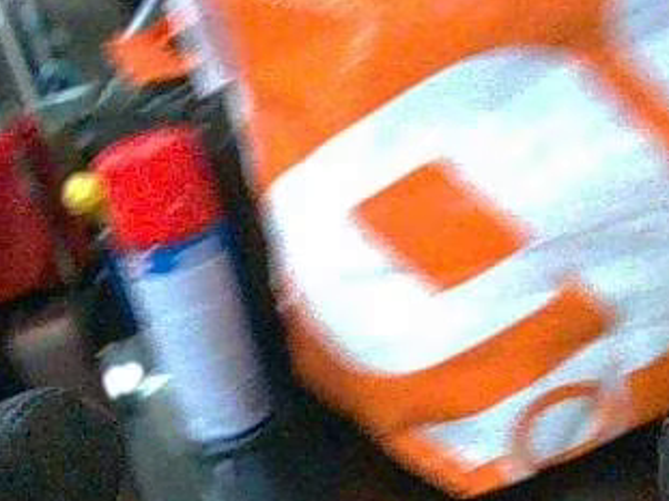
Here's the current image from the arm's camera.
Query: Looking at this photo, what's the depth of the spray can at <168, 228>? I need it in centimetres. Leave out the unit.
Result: 49.7
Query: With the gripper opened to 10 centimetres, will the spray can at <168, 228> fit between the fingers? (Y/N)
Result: Y
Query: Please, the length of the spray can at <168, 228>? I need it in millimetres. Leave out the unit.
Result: 204
